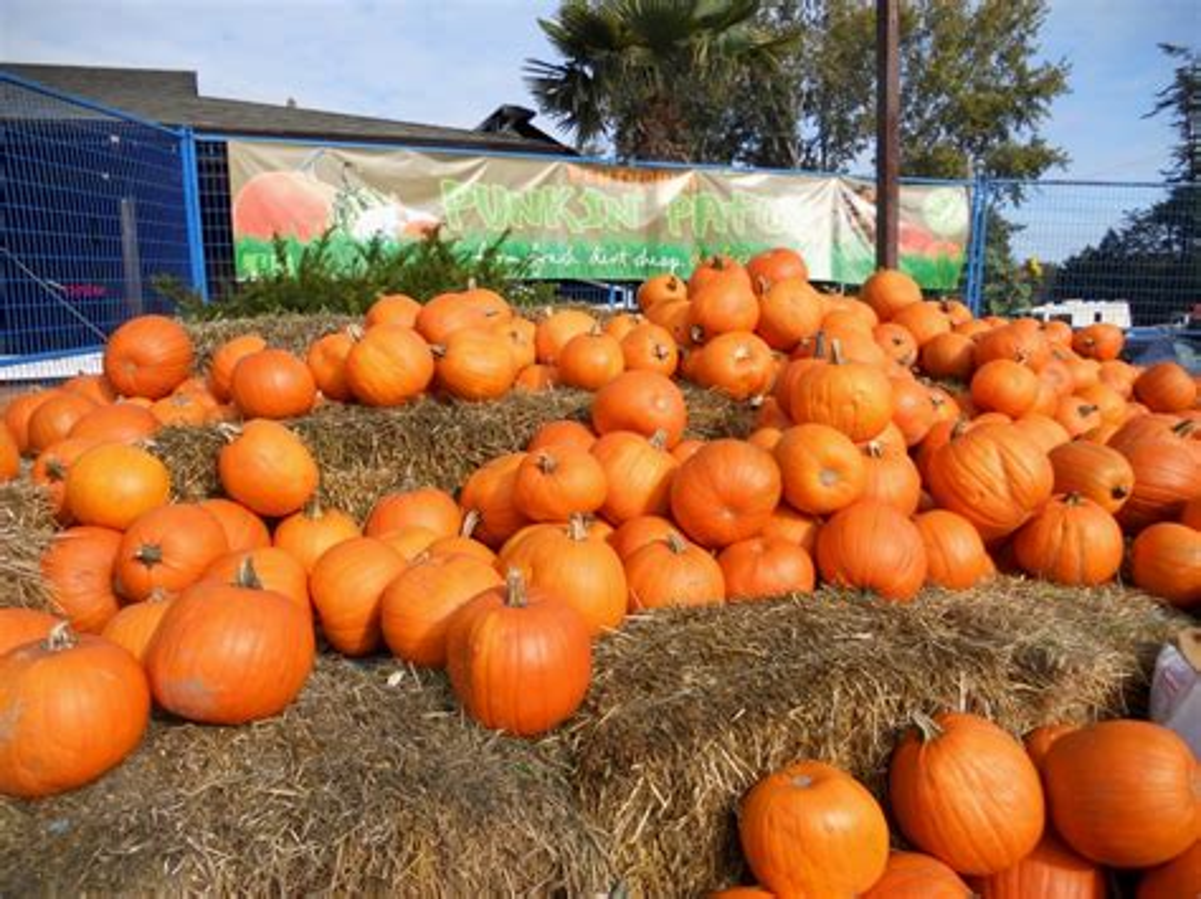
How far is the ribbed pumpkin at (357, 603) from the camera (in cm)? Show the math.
Edges: (357, 537), (357, 656)
Actual size ≈ 32.9 cm
Apparent size = 656 - 537 = 119 px
Focal length ≈ 780 px
Distance = focal length * actual size / apparent size = 780 * 32.9 / 119 = 215.6 cm
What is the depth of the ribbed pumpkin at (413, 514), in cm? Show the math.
Edges: (367, 517), (462, 515)
Actual size ≈ 33.1 cm
Apparent size = sqrt((462 - 367)^2 + (517 - 515)^2) = 95 px
Distance = focal length * actual size / apparent size = 780 * 33.1 / 95 = 271.8 cm
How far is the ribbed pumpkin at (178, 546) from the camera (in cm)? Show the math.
Edges: (118, 552), (227, 552)
Actual size ≈ 31.1 cm
Apparent size = 227 - 118 = 109 px
Distance = focal length * actual size / apparent size = 780 * 31.1 / 109 = 222.6 cm
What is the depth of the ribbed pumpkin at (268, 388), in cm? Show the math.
Edges: (229, 388), (317, 388)
Actual size ≈ 33.5 cm
Apparent size = 317 - 229 = 88 px
Distance = focal length * actual size / apparent size = 780 * 33.5 / 88 = 296.9 cm
